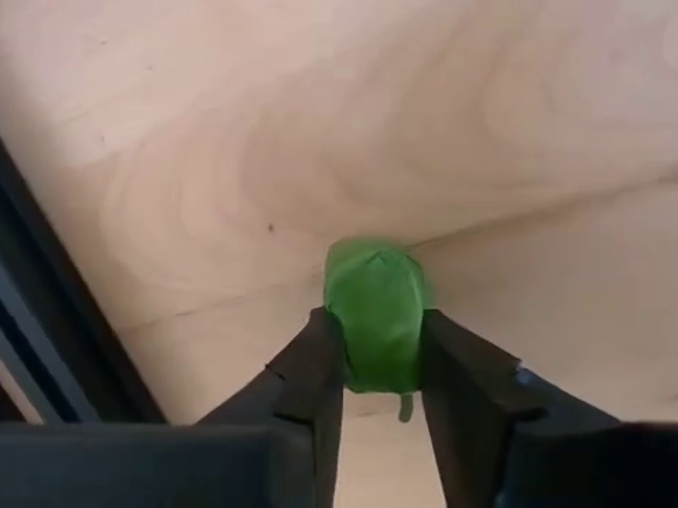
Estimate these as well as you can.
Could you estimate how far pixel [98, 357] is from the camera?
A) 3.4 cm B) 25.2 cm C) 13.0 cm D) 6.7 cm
C) 13.0 cm

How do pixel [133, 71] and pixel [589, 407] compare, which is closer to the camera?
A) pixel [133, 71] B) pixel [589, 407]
B) pixel [589, 407]

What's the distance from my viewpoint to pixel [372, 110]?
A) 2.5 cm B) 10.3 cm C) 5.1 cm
B) 10.3 cm

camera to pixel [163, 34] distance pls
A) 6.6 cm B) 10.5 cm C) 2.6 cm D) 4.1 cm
B) 10.5 cm

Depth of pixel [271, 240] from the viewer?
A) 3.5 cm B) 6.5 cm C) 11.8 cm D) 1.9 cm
C) 11.8 cm

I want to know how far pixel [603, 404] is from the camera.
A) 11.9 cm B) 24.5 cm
A) 11.9 cm

